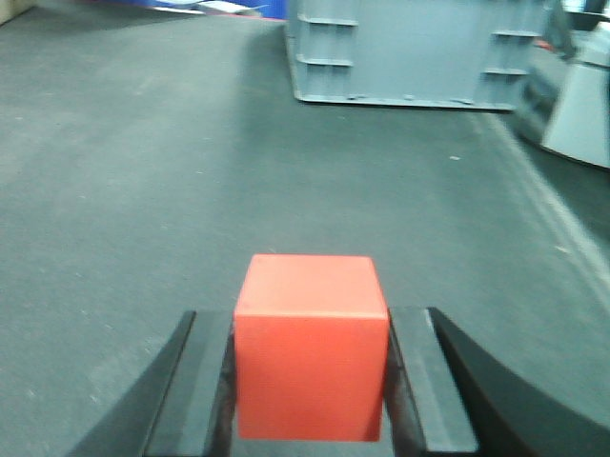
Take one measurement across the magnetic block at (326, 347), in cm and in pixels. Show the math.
True span ≈ 3.3 cm
Endpoints: (235, 346), (387, 349)
Span in pixels = √((387 - 235)² + (349 - 346)²) = 152 px
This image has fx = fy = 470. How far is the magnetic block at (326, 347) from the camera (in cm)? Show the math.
Distance from the camera = focal length · true span / span in pixels = 470 · 3.3 / 152 = 10.2 cm
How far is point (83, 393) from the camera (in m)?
0.33
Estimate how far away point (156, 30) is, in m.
1.08
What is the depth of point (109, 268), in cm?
43.4
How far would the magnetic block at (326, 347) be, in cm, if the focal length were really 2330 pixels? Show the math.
Distance from the camera = focal length · true span / span in pixels = 2330 · 3.3 / 152 = 50.6 cm
